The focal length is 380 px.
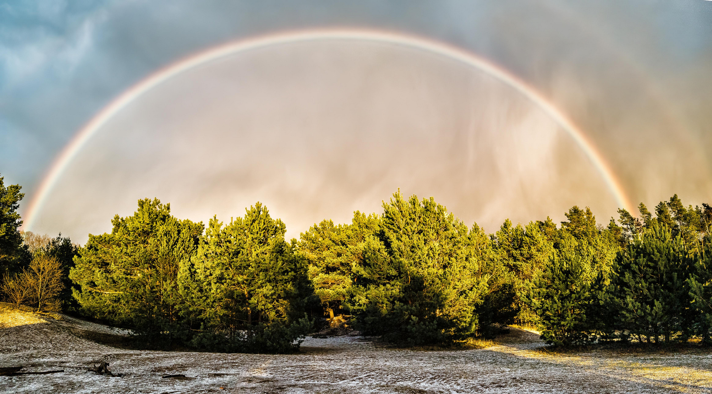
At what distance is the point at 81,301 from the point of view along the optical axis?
2320 cm

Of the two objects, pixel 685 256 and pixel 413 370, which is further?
pixel 685 256

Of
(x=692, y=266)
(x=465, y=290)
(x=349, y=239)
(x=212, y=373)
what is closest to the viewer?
(x=212, y=373)

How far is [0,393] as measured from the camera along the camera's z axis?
303 inches

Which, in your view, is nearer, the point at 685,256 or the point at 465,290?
the point at 685,256

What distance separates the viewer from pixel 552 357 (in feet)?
51.3

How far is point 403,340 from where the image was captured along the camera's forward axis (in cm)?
2244

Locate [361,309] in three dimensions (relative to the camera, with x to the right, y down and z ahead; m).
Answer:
(0.30, 6.43, 21.69)

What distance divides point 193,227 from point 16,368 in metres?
16.0

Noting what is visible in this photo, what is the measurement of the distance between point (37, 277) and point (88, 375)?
26553 mm

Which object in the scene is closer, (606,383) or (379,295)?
(606,383)

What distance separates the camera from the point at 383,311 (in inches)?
798

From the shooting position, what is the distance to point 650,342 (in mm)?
16531

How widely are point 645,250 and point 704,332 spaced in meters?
3.61

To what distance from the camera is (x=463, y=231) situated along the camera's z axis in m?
27.0

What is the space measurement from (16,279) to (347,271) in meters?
26.6

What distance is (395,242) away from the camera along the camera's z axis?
21438mm

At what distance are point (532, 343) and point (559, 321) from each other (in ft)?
18.6

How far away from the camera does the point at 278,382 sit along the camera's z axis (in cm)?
949

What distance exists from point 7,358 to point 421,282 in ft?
56.7

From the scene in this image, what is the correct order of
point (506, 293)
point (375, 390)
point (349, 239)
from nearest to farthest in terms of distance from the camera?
point (375, 390) → point (506, 293) → point (349, 239)

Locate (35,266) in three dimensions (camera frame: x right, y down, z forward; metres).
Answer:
(-25.10, 5.44, 29.72)

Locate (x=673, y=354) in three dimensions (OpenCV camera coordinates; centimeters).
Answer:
(1194, 592, 1428)
